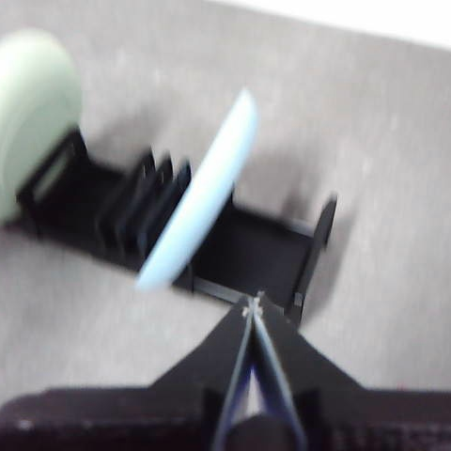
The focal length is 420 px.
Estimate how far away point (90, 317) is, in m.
0.435
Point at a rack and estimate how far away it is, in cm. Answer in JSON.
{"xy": [256, 239], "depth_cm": 47.5}
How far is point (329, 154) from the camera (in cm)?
54.8
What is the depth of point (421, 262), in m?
0.460
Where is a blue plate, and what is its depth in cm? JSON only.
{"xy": [200, 201], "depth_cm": 29.7}
